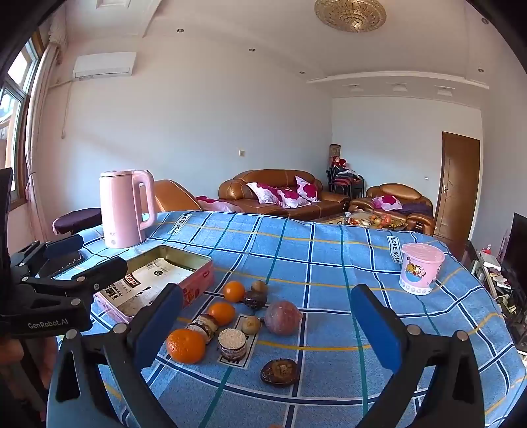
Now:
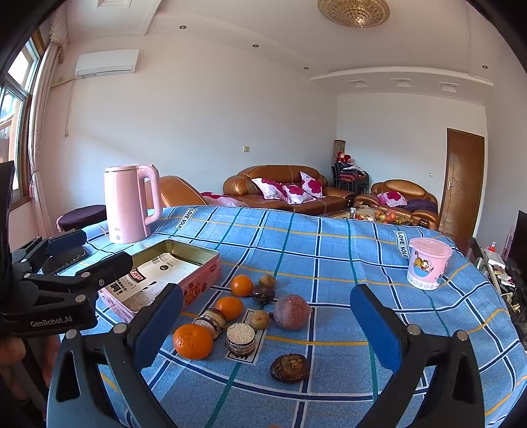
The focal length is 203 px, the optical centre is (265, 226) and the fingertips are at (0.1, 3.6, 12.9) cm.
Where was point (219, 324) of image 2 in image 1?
[211, 329]
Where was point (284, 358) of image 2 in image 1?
[274, 363]
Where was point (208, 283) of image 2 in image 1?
[201, 288]
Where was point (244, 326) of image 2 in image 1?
[235, 331]
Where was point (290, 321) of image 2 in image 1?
[280, 327]
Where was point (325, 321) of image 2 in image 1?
[316, 326]
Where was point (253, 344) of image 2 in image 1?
[245, 349]
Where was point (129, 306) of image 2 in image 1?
[124, 311]
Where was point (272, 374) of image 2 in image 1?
[263, 378]
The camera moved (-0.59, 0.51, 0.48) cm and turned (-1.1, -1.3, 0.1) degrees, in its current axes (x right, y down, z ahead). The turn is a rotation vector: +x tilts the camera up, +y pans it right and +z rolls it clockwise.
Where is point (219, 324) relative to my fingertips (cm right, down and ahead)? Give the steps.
In image 1: (211, 329)
Lens distortion: too large to triangulate
Depth by eye ≈ 22.2 cm
Right of the camera ≈ -5.7 cm
Down from the camera ≈ 11.9 cm
Offset = (right, down, depth) − fingertips = (-5.7, 11.9, 22.2) − (0.1, 3.6, 12.9) = (-5.8, 8.3, 9.3) cm
Between the fingers? no
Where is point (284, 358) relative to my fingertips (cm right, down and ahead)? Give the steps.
In image 1: (274, 363)
Lens distortion: too large to triangulate
Depth by eye ≈ 17.8 cm
Right of the camera ≈ 2.0 cm
Down from the camera ≈ 13.8 cm
Offset = (right, down, depth) − fingertips = (2.0, 13.8, 17.8) − (0.1, 3.6, 12.9) = (1.9, 10.2, 4.9) cm
Between the fingers? no
